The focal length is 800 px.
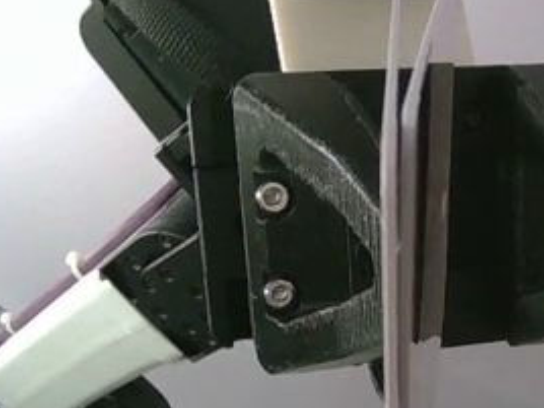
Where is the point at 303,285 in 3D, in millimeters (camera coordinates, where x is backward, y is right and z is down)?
(-170, 7, 17)

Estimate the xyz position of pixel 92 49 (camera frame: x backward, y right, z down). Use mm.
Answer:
(-295, -61, -53)

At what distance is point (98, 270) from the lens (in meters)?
0.36

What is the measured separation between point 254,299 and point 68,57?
0.60m

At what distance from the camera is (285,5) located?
0.615 feet

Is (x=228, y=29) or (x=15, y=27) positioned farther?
(x=15, y=27)

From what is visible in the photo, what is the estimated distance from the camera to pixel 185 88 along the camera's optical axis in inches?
10.52

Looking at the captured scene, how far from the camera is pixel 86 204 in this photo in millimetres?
775

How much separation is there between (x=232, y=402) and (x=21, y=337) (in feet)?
1.25

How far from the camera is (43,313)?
0.42 meters

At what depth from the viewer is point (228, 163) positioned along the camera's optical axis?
0.20 meters

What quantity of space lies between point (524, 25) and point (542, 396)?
1.128 ft

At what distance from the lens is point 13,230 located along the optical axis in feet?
2.62

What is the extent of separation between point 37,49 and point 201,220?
1.927ft

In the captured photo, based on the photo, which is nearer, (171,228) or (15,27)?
(171,228)

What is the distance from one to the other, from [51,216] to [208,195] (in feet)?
2.03

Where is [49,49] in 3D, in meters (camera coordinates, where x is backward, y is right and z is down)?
(-0.739, -0.188, -0.130)

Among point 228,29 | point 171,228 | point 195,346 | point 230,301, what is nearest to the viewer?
point 230,301

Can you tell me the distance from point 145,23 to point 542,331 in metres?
0.16

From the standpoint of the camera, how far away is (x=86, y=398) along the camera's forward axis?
436mm

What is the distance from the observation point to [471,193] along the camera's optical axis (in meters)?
0.18

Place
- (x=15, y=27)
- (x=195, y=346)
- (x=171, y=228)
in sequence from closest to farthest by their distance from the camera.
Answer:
1. (x=171, y=228)
2. (x=195, y=346)
3. (x=15, y=27)
